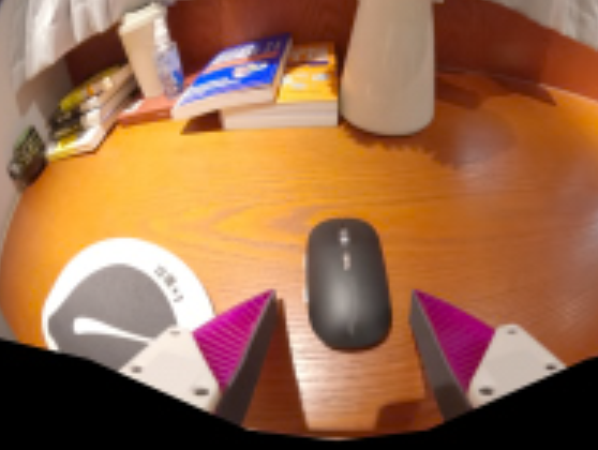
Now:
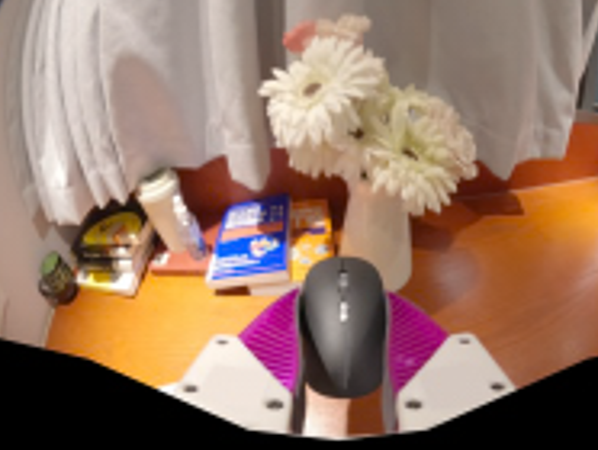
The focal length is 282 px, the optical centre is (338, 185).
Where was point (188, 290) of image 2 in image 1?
[154, 134]
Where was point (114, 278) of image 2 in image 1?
[80, 136]
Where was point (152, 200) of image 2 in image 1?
[133, 28]
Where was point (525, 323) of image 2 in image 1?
[574, 207]
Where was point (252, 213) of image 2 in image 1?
[244, 51]
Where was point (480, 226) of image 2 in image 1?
[511, 100]
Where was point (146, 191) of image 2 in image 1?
[128, 19]
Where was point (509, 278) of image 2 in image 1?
[549, 154]
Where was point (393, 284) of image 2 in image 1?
[411, 120]
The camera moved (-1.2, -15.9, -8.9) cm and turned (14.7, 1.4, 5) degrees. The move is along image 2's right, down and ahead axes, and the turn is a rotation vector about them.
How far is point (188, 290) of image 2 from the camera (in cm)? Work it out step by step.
In image 1: (154, 134)
Lens distortion: too large to triangulate
Estimated depth ≈ 44.6 cm
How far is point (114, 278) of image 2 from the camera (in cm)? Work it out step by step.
In image 1: (80, 136)
Lens distortion: too large to triangulate
Estimated depth ≈ 41.7 cm
